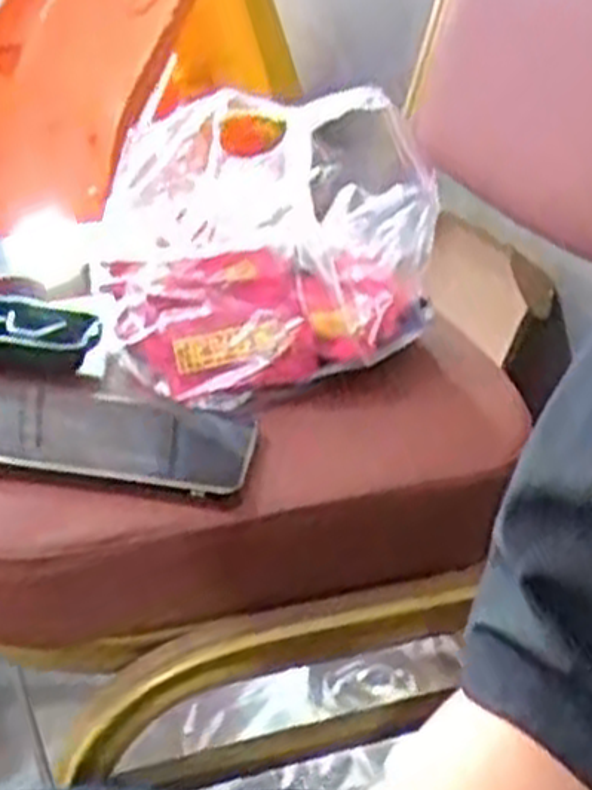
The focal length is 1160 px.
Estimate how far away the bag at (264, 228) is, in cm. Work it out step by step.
Endpoints: (94, 248), (431, 245)
Actual size ≈ 20.7 cm
Size in pixels = sqrt((431 - 94)^2 + (248 - 245)^2) = 337 px
Distance = focal length * actual size / size in pixels = 1160 * 20.7 / 337 = 71.3 cm
